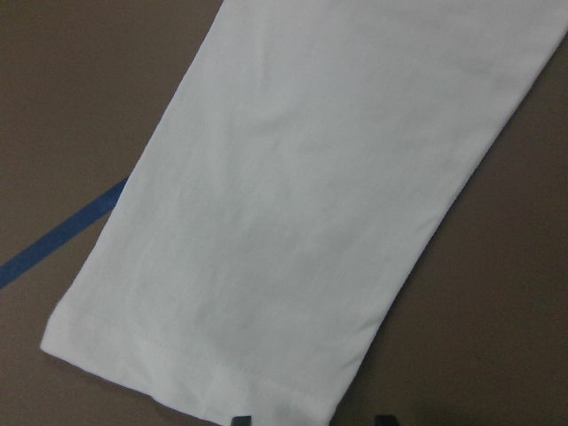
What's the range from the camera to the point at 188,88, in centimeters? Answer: 21.5 cm
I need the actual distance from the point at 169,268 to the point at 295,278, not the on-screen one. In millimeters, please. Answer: 57 mm
